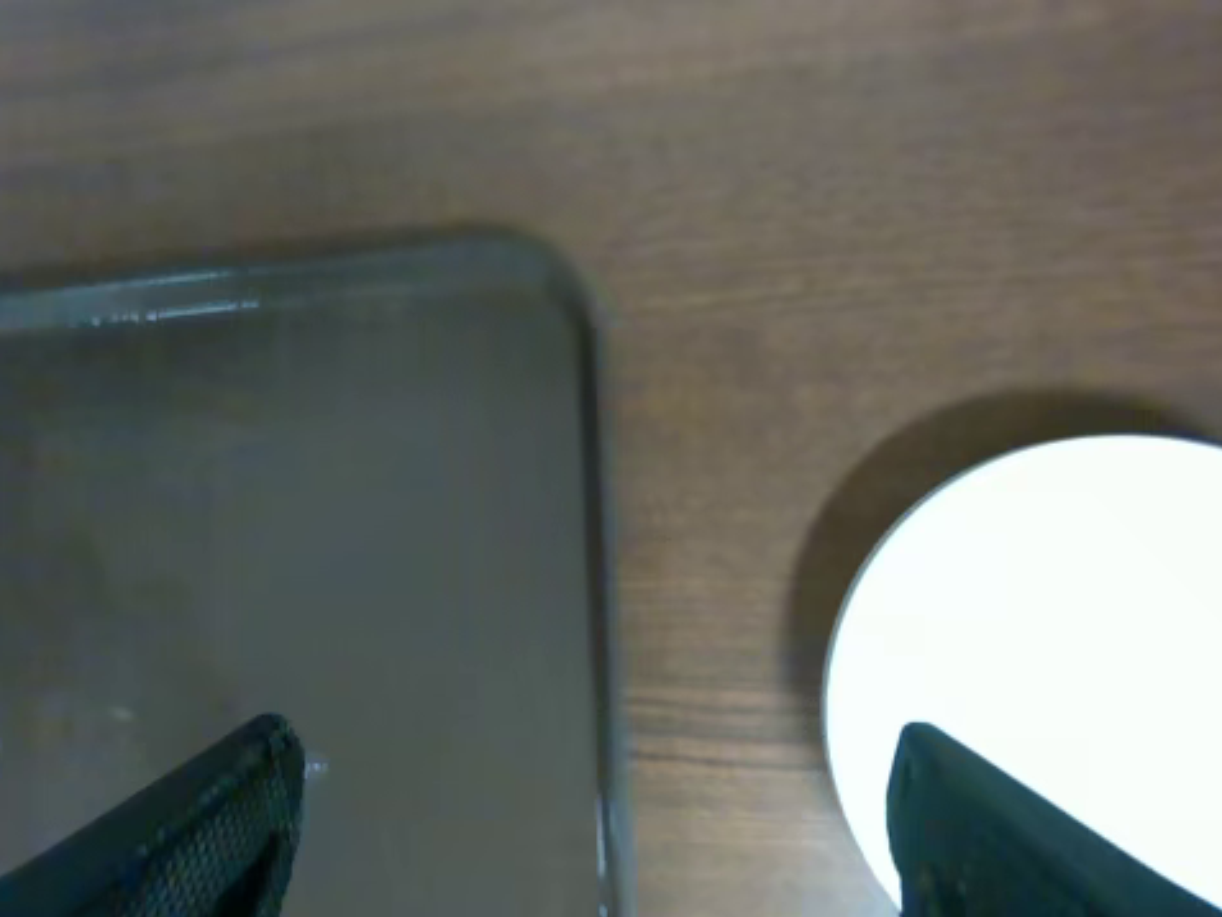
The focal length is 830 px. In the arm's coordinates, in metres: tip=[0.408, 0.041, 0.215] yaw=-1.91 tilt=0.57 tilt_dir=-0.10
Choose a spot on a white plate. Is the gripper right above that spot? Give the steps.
White plate: at (1128, 610)
Going straight down, the gripper lands at: (680, 623)
Offset right in the image ≈ 0.156 m
Offset up in the image ≈ 0.007 m
Image right, in the arm's axes = (cos(yaw), sin(yaw)) = (cos(-1.91), sin(-1.91)) = (-0.333, -0.943)
Image up, in the arm's axes = (-sin(yaw), cos(yaw)) = (0.943, -0.333)
Move = offset right × image right + offset up × image up = 0.156 × (-0.333, -0.943) + 0.007 × (0.943, -0.333) = (-0.045, -0.149) m
Goal = tip + move = (0.408, 0.041) + (-0.045, -0.149) = (0.363, -0.108) m
Distance to move = √((-0.045)² + (-0.149)²) = 0.156 m
Lined up (within 0.02 m)? 0.156 ≥ 0.02, so no
